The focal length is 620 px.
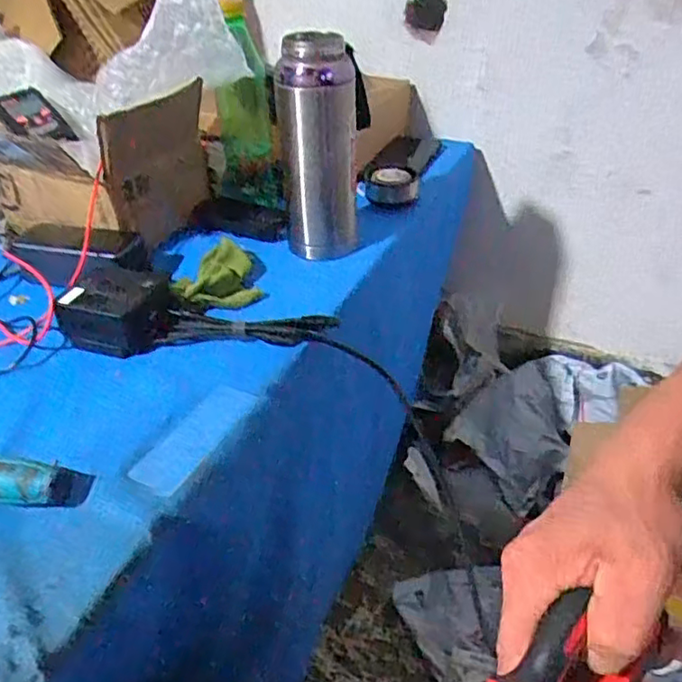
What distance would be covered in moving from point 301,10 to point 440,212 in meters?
0.469

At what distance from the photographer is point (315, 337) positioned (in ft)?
1.865

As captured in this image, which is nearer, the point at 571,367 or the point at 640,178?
the point at 640,178

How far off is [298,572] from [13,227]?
20.57 inches

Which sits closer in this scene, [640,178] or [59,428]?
[59,428]

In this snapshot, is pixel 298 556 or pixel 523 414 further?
pixel 523 414

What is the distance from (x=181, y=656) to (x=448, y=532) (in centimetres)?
58.2

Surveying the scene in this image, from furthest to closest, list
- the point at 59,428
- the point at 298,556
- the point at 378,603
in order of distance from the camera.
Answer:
the point at 378,603, the point at 298,556, the point at 59,428

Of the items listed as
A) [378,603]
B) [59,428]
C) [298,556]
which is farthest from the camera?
[378,603]

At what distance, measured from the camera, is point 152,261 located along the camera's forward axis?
64.8 centimetres

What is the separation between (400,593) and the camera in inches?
39.65

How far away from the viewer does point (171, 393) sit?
508 millimetres

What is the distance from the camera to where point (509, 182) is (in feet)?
3.636

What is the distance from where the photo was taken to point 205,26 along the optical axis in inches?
25.51

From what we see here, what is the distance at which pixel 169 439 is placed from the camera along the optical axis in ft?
1.546

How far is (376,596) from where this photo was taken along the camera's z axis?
3.296 ft

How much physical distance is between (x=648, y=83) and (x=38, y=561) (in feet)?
2.797

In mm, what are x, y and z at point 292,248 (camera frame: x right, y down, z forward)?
(-54, -103, 694)

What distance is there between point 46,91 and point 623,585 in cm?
83.1

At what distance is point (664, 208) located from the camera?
3.008ft

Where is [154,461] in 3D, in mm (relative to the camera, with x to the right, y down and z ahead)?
(-137, 88, 456)

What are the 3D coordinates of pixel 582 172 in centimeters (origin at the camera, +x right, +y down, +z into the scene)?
(35.6, -24.8, 91.5)

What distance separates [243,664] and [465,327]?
65.2cm
